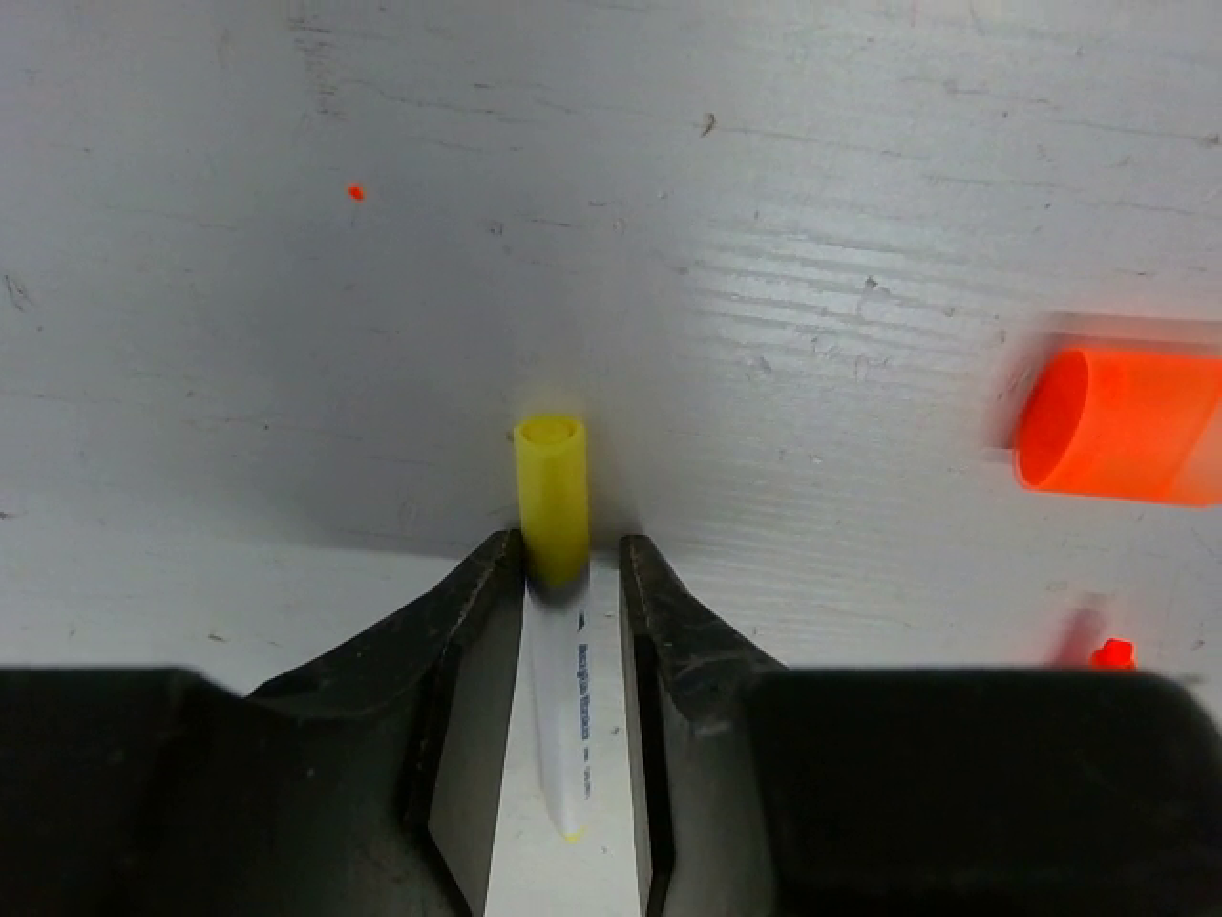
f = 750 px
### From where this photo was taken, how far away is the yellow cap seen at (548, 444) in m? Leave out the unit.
0.128

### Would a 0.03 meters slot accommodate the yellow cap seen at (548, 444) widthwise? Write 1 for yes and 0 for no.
1

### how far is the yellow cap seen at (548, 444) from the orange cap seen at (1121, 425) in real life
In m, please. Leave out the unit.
0.092

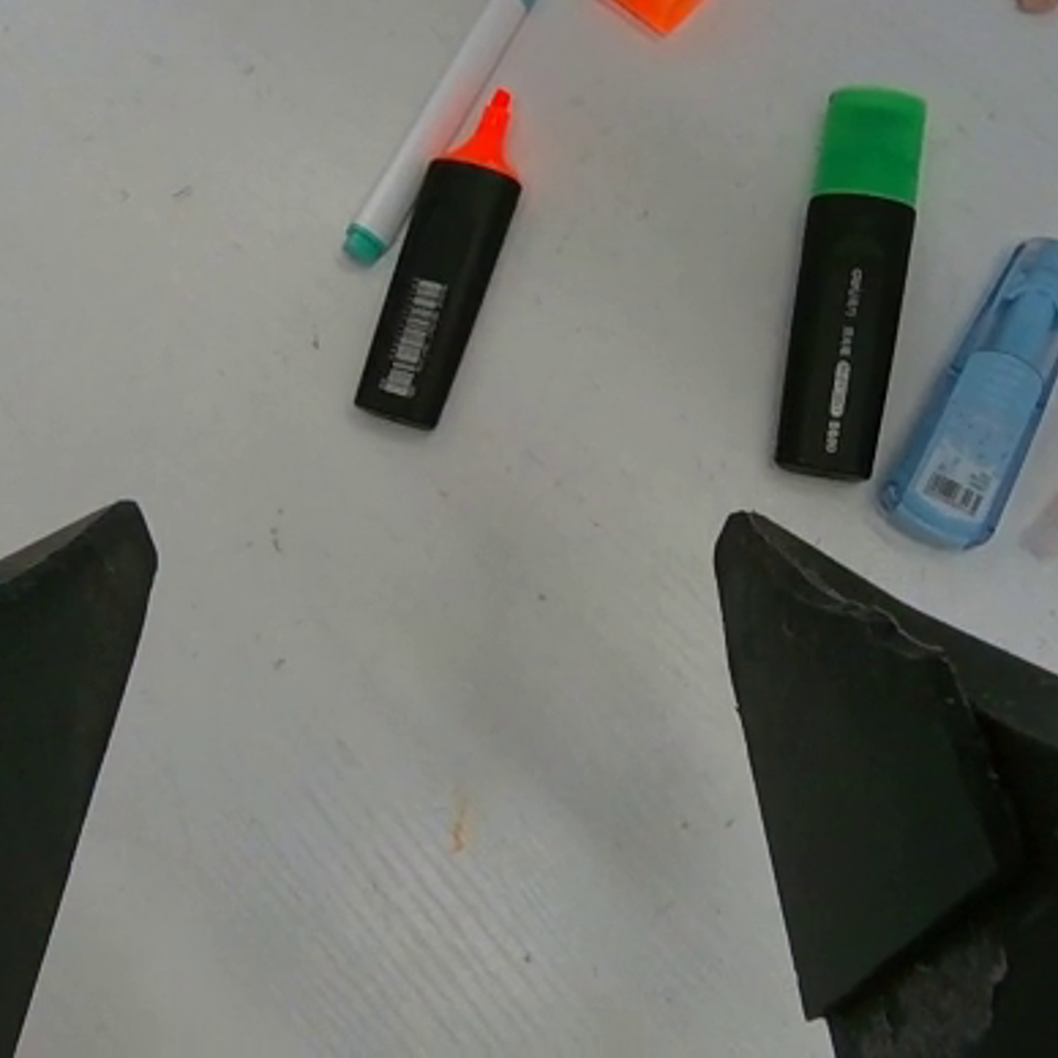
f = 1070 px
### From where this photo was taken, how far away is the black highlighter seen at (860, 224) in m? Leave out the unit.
0.274

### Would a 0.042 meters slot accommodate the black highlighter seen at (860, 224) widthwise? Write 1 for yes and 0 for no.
1

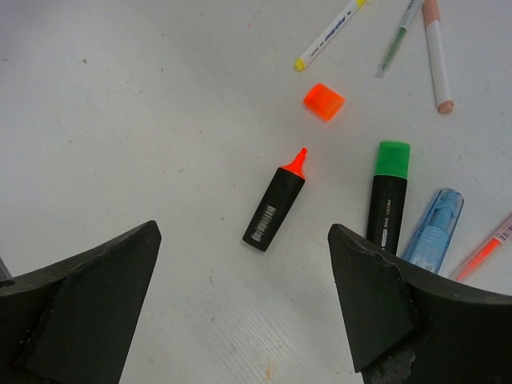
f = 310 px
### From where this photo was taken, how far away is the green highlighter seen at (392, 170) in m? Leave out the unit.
0.262

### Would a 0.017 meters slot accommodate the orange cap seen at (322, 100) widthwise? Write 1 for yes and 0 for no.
0

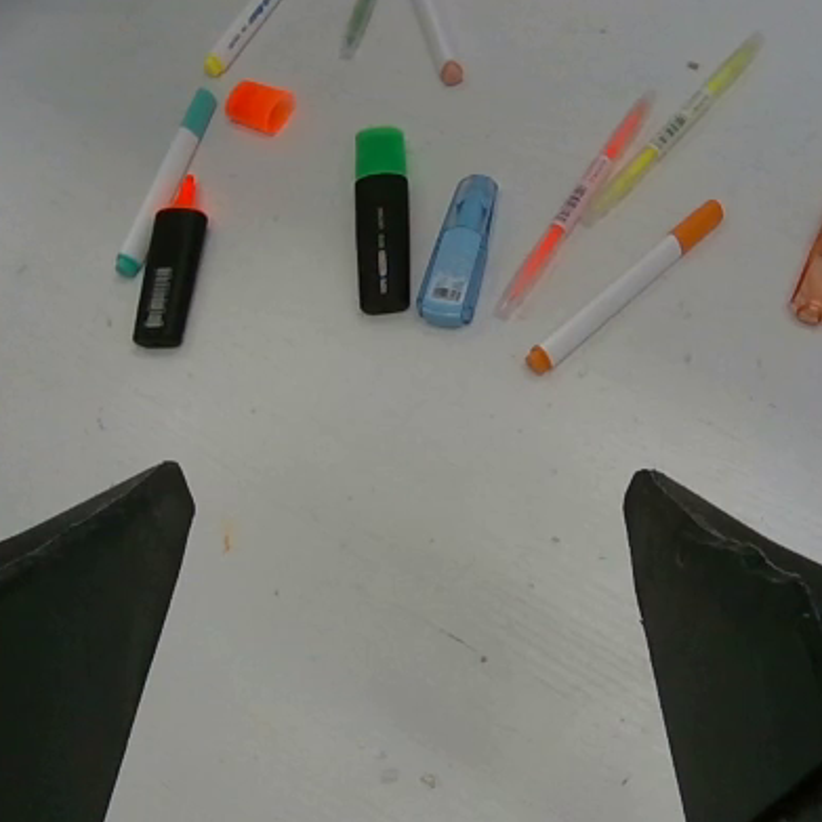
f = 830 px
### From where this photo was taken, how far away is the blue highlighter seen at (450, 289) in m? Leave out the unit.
0.382

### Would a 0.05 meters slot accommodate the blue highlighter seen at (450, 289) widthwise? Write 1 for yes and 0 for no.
1

